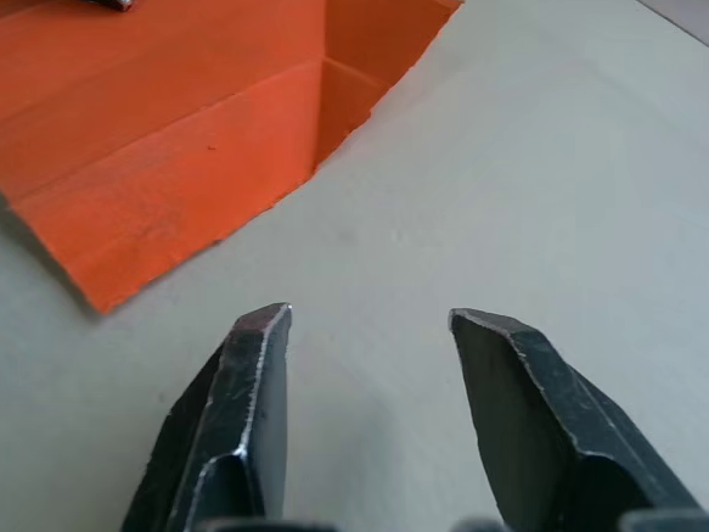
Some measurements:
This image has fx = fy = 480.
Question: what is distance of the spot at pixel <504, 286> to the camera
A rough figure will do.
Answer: 6 inches

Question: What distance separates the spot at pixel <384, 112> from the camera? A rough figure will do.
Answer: 7 inches

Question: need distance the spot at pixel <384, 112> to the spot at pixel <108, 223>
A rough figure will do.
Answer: 4 inches

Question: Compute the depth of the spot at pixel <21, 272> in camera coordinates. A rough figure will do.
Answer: 5 inches

